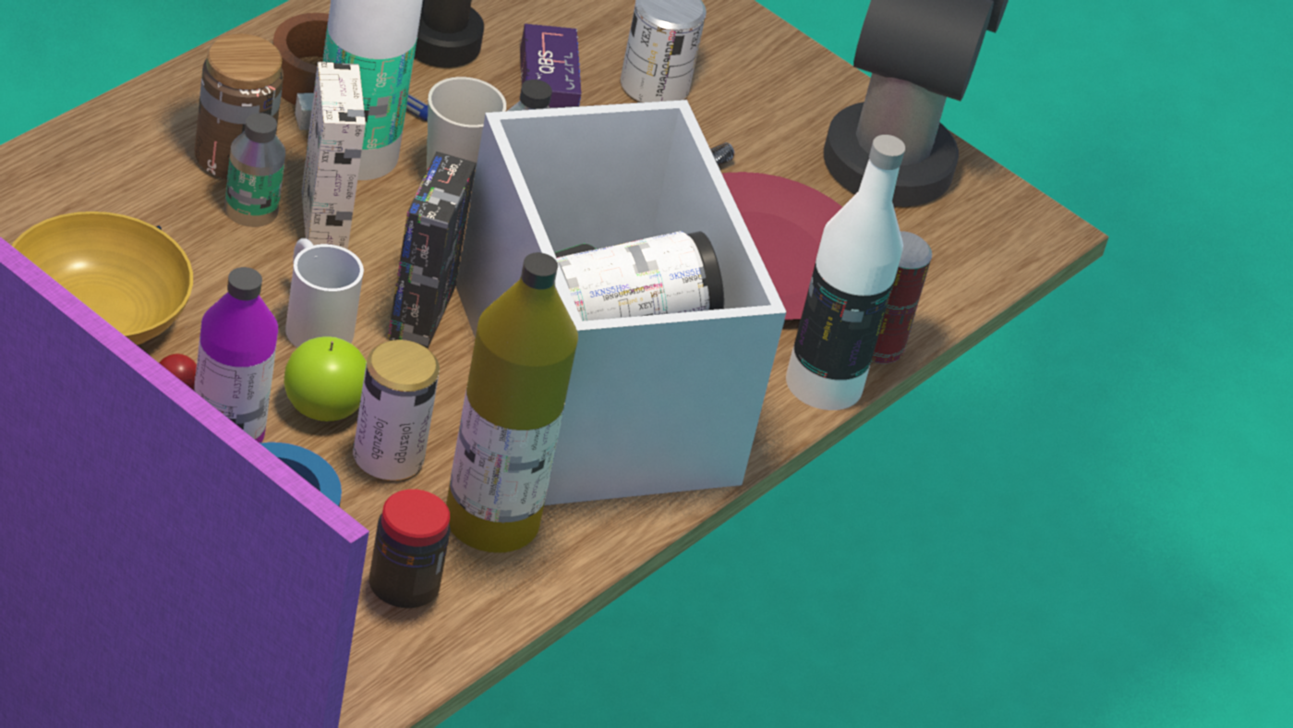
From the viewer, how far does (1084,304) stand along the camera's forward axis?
15.904 ft

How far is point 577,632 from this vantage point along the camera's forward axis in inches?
166.73

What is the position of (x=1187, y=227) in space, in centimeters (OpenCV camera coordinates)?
(77.8, -19.6, 501.1)

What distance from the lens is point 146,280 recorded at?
331.5 centimetres

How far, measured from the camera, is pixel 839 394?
10.973 feet

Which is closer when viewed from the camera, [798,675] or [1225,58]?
[798,675]

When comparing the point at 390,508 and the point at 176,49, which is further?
the point at 176,49

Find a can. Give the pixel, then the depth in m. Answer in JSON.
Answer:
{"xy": [662, 49], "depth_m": 3.602}

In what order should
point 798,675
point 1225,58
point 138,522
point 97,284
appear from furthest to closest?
1. point 1225,58
2. point 798,675
3. point 97,284
4. point 138,522

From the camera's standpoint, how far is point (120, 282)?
331.7cm

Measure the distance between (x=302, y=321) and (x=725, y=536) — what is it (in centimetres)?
122.8

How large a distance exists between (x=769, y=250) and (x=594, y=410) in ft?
1.461

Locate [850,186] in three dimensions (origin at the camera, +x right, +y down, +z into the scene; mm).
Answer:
(210, -184, 3598)

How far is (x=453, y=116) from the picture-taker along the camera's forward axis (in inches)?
137.01

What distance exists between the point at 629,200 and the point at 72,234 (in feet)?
1.752

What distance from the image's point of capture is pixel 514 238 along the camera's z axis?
3195 millimetres

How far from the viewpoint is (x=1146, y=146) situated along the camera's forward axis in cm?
513.6

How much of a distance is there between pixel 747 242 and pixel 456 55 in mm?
582
